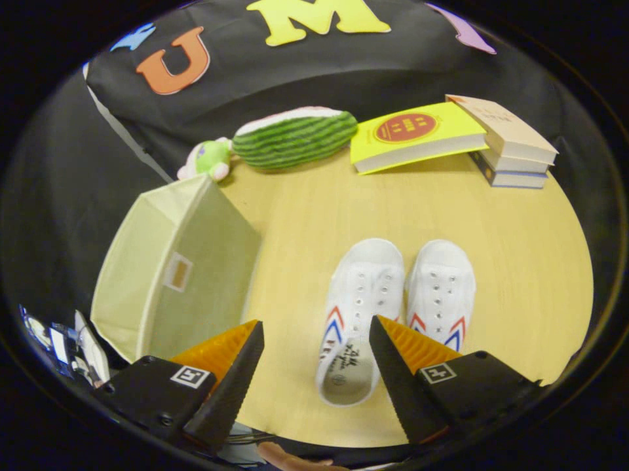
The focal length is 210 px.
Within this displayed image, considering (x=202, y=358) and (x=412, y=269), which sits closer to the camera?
(x=202, y=358)

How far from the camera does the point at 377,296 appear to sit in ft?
0.72

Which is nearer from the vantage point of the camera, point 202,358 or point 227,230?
point 202,358

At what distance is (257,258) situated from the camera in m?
0.34

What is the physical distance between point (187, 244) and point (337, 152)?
41.5cm

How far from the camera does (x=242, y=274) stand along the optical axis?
309mm

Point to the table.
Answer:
(517,261)

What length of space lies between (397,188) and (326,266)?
0.21 m

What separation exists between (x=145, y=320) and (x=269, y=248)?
0.24 m

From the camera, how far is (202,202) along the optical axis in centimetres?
23.1

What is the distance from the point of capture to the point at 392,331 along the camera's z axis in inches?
4.52

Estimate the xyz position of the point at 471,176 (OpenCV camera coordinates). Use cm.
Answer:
(31.7, -13.9, 32.1)

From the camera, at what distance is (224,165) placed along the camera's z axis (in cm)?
48.7

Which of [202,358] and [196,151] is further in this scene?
[196,151]

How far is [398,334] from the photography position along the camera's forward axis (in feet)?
0.36

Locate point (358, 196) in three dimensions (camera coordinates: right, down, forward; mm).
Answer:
(80, -81, 370)

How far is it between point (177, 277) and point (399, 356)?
0.724 ft

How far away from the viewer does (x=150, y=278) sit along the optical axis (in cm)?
32.1
